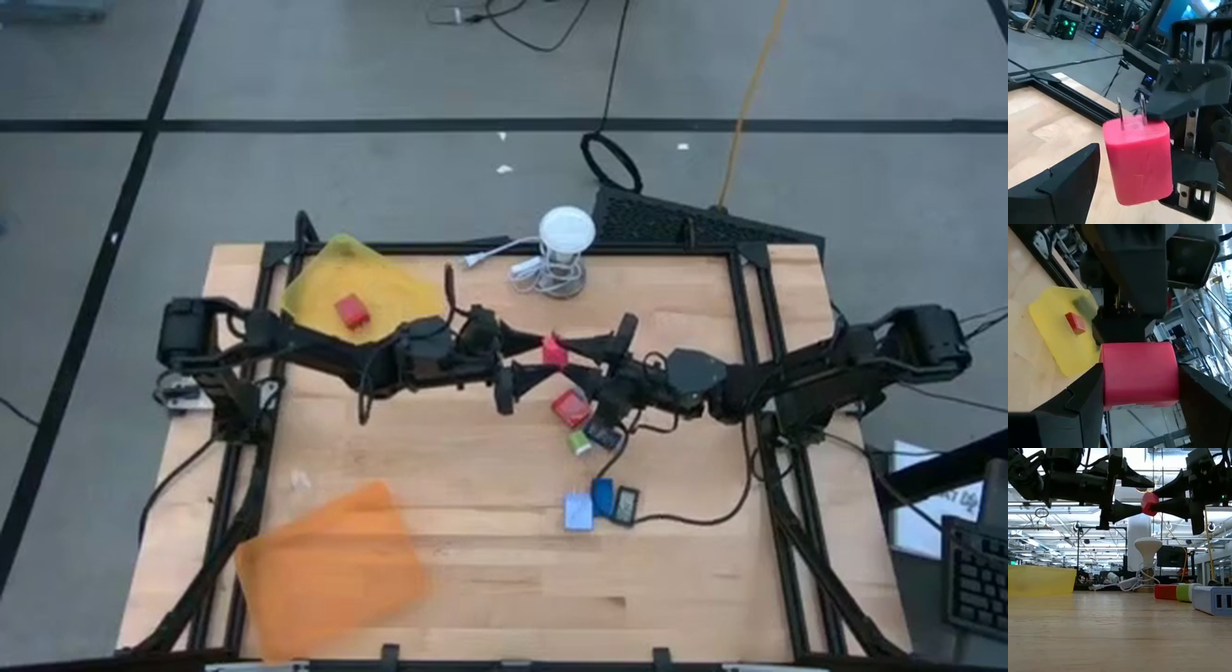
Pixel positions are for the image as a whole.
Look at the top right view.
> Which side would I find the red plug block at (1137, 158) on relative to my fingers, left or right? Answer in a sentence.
The side of the gripper that the red plug block at (1137, 158) is on is the left.
